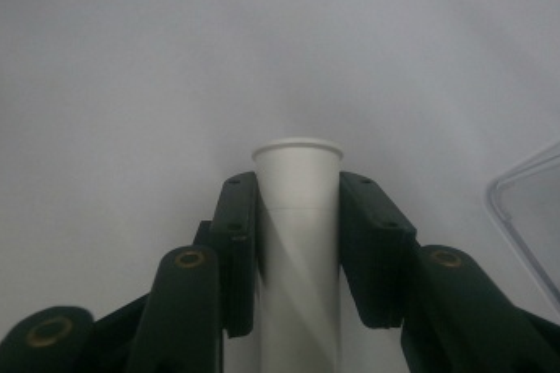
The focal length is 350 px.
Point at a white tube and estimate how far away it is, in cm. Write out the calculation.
Location: (297, 227)
Endpoints: (263, 255), (338, 255)
Apparent span = 338 − 263 = 75 px
Actual span ≈ 1.6 cm
Depth = focal length × actual span / apparent span = 350 × 1.6 / 75 = 7.5 cm
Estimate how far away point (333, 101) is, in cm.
12.8
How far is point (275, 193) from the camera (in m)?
0.079
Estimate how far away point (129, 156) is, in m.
0.116
